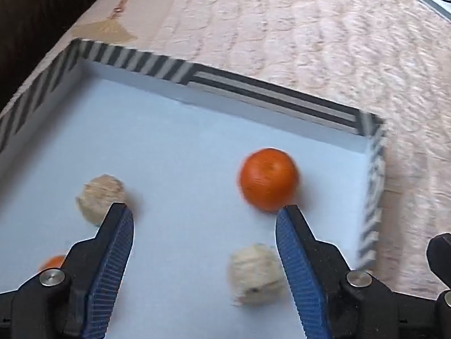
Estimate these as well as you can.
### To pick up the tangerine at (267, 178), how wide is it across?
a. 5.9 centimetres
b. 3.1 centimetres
b. 3.1 centimetres

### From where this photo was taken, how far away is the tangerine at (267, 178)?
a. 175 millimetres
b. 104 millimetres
a. 175 millimetres

